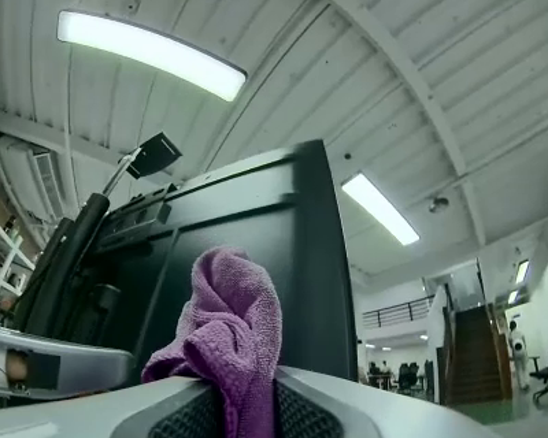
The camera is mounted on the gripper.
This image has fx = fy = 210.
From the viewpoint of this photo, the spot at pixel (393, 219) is 1.90 metres away.
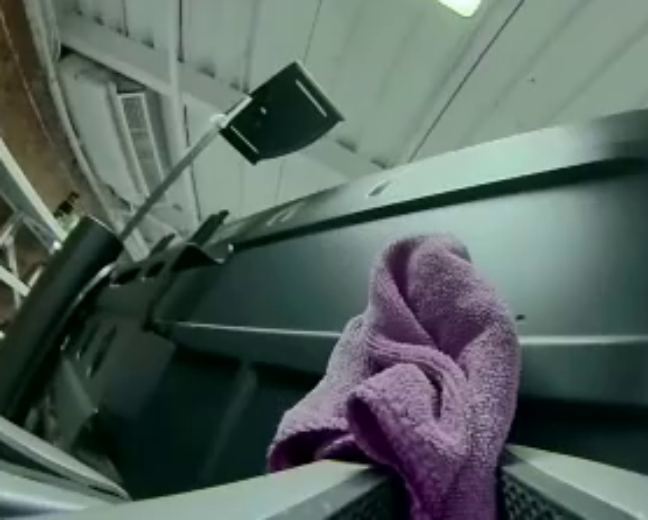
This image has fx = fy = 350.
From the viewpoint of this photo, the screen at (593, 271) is 0.12 metres away.
